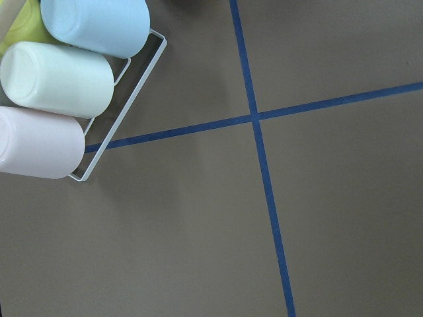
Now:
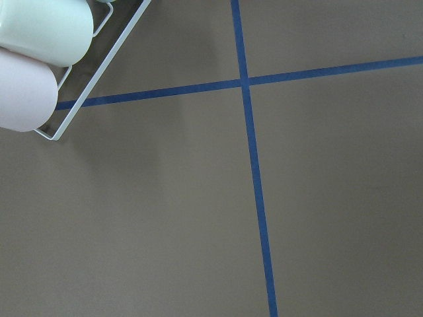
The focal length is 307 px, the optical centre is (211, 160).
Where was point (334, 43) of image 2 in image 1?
[339, 75]
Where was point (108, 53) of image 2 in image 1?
[128, 99]
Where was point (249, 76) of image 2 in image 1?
[259, 111]
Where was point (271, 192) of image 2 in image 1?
[287, 221]
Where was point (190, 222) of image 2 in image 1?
[210, 253]
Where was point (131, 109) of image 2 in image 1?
[151, 148]
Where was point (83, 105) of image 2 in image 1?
[107, 148]
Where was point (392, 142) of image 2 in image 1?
[404, 166]
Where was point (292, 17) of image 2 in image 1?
[296, 53]
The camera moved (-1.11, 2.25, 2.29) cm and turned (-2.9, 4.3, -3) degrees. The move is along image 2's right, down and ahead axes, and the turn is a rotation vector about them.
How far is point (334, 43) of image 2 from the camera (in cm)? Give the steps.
Match in image 1: (339, 75)
Lens distortion: small
With the camera's turn undone = (339, 75) rotated by (2.9, -4.3, 3) degrees = (319, 67)
Disparity in y = 67 - 43 = 24 px
Pixels from centre = 67 - 160 = -93 px
Depth = (focal length × move down - pixels from centre × move ahead) / disparity = (307 × 2.25 - (-93) × 2.29) / 24 = (690.75 - (-212.97)) / 24 = 903.72 / 24 = 37.7 cm
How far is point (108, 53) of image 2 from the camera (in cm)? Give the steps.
Match in image 1: (128, 99)
Lens distortion: small
With the camera's turn undone = (128, 99) rotated by (2.9, -4.3, 3) degrees = (105, 76)
Disparity in y = 76 - 53 = 23 px
Pixels from centre = 76 - 160 = -84 px
Depth = (focal length × move down - pixels from centre × move ahead) / disparity = (307 × 2.25 - (-84) × 2.29) / 23 = (690.75 - (-192.36)) / 23 = 883.11 / 23 = 38.4 cm
